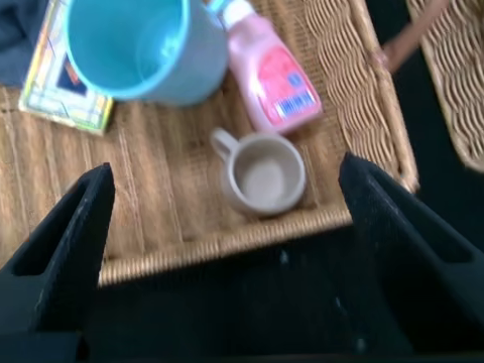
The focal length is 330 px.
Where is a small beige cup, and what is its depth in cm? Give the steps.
Location: (263, 172)
Edges: (224, 170), (304, 179)
Size in the image = √((304 - 224)² + (179 - 170)²) = 81 px
True size ≈ 5.6 cm
Depth = focal length · true size / size in the image = 330 · 5.6 / 81 = 22.8 cm
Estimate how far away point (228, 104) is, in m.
0.272
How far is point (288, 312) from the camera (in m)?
0.257
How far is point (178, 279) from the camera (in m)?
0.256
